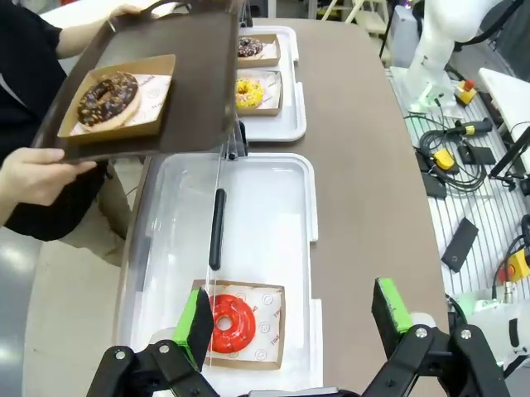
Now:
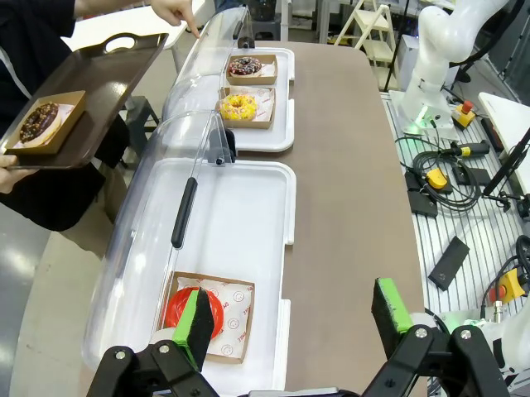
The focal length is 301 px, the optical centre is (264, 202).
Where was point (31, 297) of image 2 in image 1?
[33, 298]
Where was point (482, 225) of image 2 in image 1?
[488, 204]
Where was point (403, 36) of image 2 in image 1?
[396, 7]
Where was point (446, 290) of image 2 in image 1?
[458, 272]
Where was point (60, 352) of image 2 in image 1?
[68, 352]
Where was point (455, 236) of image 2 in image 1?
[464, 217]
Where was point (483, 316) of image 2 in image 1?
[494, 296]
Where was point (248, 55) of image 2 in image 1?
[247, 35]
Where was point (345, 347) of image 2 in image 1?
[375, 341]
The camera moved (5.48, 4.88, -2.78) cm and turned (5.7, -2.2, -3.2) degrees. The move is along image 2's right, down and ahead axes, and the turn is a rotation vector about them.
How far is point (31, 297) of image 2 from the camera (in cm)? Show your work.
In image 1: (33, 298)
Lens distortion: too large to triangulate
Estimated depth ≈ 129.8 cm
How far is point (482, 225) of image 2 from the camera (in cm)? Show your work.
In image 1: (488, 204)
Lens distortion: too large to triangulate
Estimated depth ≈ 71.6 cm
